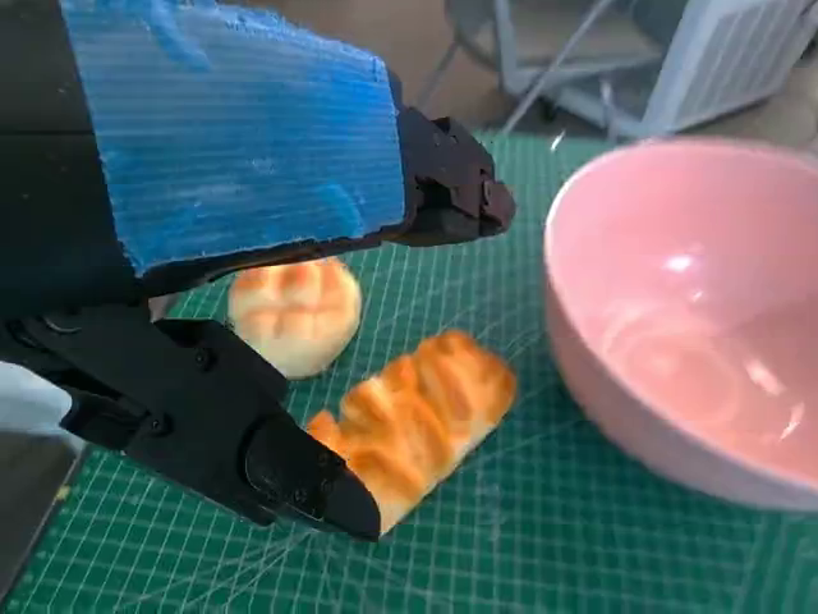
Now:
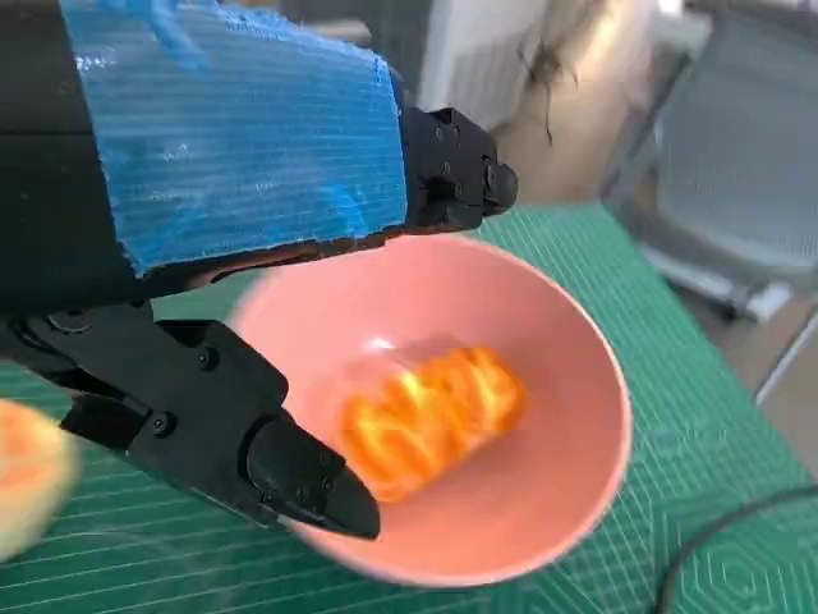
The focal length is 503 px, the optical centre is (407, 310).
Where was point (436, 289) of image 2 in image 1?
[725, 222]
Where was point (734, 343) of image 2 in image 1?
out of view
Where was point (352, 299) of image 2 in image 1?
[628, 217]
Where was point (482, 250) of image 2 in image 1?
[801, 179]
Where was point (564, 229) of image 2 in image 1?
out of view
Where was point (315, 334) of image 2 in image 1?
[586, 244]
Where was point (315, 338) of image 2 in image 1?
[585, 249]
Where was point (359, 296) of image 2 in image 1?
[637, 215]
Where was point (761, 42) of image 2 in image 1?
out of view
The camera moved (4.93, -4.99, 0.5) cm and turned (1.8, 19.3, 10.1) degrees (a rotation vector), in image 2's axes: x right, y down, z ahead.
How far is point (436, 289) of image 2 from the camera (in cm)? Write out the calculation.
In image 1: (725, 222)
Lens distortion: small
Corrected for the turn = (725, 222) rotated by (-1.8, -19.3, -10.1) degrees = (507, 215)
Disparity in y = 215 - 289 = -74 px
Pixels from centre = 215 - 310 = -95 px
Depth = (focal length × move down - pixels from centre × move ahead) / disparity = (503 × (-4.99) - (-95) × 0.5) / (-74) = (-2509.97 - (-47.5)) / (-74) = -2462.47 / (-74) = 33.3 cm
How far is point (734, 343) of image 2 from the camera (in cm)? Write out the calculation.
In image 1: out of view, so can't triangulate
Estimated depth ≈ 130.1 cm
